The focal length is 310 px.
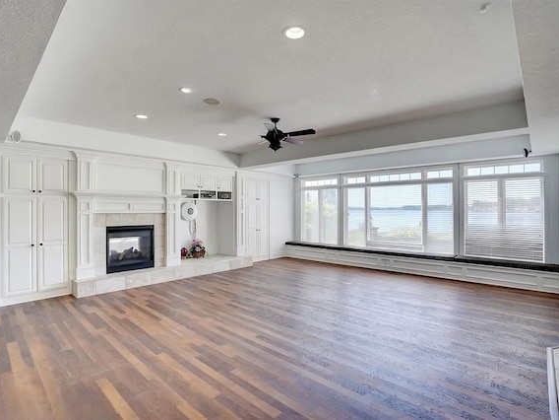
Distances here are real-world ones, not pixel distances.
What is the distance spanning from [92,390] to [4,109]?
278 cm

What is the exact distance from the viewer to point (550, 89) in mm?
2518

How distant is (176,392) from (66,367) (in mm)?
1201

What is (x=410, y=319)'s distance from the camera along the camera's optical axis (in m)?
4.09

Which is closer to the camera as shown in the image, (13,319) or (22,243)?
(13,319)

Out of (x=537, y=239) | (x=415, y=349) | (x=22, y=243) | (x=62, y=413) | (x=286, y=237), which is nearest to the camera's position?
(x=62, y=413)

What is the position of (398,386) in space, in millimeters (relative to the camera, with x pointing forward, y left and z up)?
(2536, -962, -1435)

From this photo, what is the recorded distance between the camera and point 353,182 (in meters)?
8.37

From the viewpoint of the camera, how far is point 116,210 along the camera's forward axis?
5.69m

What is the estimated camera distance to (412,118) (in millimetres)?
4738

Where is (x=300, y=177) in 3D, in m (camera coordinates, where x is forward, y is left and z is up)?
(9.43, -0.64, 0.98)

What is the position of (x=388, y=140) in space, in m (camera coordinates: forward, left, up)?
(5.11, -1.78, 1.14)

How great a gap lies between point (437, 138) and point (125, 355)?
488cm

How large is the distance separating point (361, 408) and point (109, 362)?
2.28 metres

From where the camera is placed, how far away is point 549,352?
3.14 metres

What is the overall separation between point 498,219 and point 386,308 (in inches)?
135

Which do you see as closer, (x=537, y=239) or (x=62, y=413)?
(x=62, y=413)

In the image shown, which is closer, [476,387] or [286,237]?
[476,387]

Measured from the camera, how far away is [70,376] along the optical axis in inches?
104

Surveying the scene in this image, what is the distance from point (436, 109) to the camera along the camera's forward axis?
4328 millimetres

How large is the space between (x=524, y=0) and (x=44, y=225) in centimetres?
611

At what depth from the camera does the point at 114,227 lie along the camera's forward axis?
5752mm

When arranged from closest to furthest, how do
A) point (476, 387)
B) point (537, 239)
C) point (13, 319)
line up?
point (476, 387) < point (13, 319) < point (537, 239)
